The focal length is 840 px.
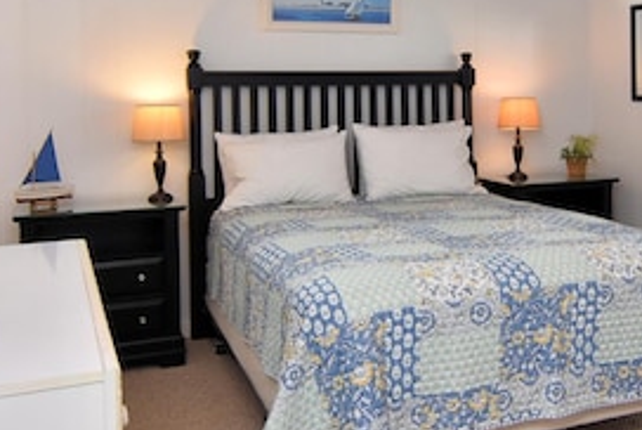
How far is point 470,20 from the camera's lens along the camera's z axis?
4.79 m

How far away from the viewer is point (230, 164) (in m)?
4.15

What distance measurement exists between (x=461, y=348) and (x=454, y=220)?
1.04 m

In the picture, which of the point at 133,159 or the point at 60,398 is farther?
the point at 133,159

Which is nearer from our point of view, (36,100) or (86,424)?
(86,424)

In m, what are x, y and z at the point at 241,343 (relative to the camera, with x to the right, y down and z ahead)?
(-0.30, 0.49, 3.43)

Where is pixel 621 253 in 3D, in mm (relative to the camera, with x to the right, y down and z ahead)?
(1030, 134, 2805)

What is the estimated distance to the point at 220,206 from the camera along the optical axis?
163 inches

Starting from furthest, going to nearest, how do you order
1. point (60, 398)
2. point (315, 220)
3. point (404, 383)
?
point (315, 220) > point (404, 383) > point (60, 398)

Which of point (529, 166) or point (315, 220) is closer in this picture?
point (315, 220)

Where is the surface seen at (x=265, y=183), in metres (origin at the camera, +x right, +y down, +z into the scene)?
(-0.25, -0.16, 4.05)

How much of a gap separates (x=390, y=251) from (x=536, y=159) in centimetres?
240

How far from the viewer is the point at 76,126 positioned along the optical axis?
425 centimetres

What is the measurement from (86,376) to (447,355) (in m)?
1.28

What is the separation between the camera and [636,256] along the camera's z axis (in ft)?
9.18

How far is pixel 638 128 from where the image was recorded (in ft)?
15.3

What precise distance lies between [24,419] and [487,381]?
1.49m

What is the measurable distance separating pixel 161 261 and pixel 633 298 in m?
2.20

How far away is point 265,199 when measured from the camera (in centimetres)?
403

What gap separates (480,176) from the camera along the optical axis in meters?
4.90

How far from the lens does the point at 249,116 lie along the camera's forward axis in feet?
14.5

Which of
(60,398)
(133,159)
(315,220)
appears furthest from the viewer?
(133,159)

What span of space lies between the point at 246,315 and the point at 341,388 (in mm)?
887
